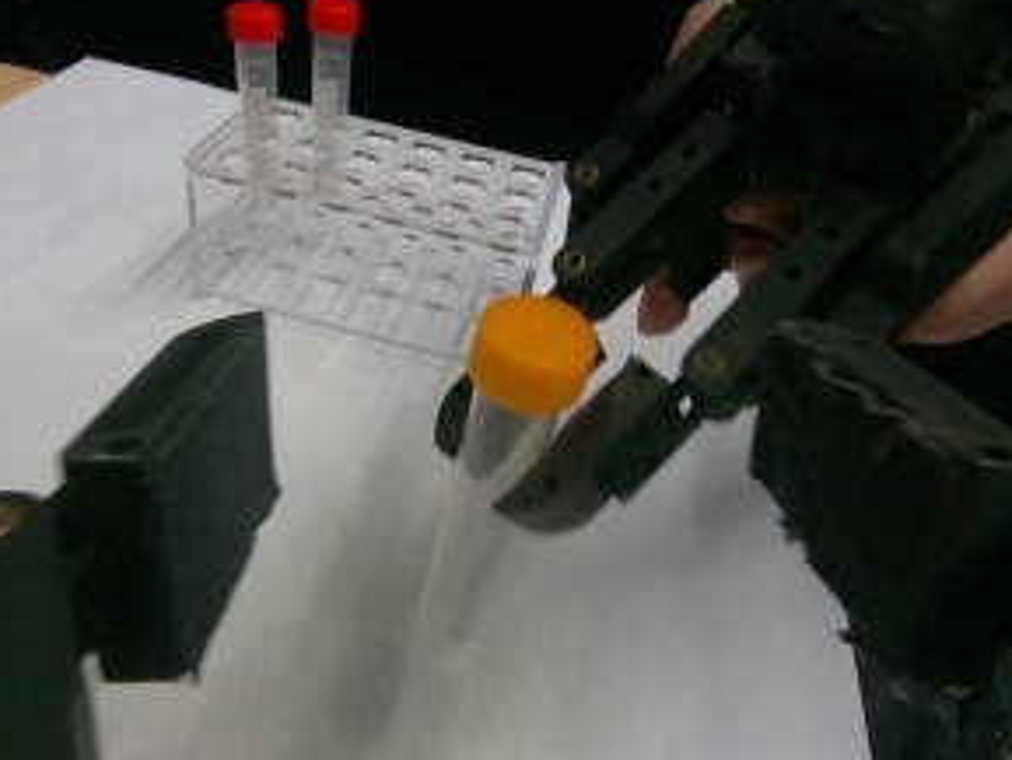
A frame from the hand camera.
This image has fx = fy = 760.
Question: Work out how far the orange cap @ (534, 348) is from the camera's viewpoint. I need it in inches. Format: JSON
Answer: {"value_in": 5.0}

Question: Quick check: width of the orange cap @ (534, 348) in inches? Format: JSON
Answer: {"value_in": 0.8}

